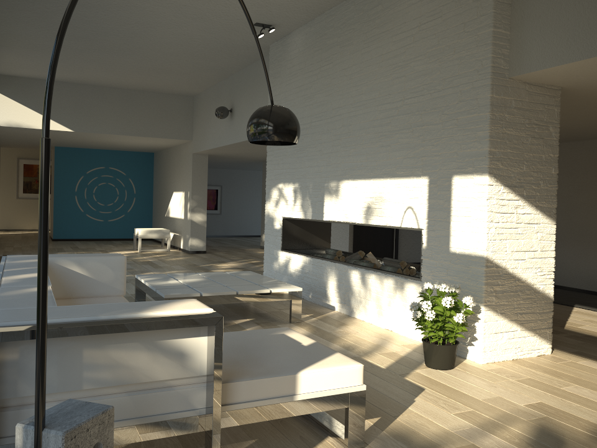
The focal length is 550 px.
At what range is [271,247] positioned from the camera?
686 cm

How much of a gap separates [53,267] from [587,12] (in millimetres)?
3693

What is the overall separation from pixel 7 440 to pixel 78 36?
6.14 m

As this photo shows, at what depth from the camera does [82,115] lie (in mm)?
9697

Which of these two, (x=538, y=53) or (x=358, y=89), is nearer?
(x=538, y=53)

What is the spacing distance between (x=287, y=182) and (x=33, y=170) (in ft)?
39.9

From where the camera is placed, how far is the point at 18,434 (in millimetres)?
1410

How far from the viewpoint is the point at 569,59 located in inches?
132

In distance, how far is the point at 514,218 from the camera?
3.85 meters

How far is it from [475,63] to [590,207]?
4104 mm

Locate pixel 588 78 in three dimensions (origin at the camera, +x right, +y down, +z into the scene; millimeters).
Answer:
(1960, -983, 3722)

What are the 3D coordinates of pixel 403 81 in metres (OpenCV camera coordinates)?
(0.86, -1.18, 4.52)

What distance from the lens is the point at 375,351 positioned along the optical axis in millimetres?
4014

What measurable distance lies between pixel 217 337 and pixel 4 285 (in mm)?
1143

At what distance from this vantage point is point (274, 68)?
6.83 m

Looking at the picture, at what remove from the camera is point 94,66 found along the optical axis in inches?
329

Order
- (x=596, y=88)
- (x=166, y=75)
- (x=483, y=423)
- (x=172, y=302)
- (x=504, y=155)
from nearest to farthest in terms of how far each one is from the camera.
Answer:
(x=172, y=302), (x=483, y=423), (x=504, y=155), (x=596, y=88), (x=166, y=75)

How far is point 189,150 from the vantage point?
10797mm

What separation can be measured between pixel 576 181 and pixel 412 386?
5088 mm

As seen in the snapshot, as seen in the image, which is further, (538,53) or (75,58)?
(75,58)

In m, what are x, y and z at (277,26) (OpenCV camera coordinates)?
(-0.23, -2.24, 6.20)

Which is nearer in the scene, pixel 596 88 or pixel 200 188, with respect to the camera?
pixel 596 88

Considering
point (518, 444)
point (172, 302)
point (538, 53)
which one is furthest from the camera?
point (538, 53)
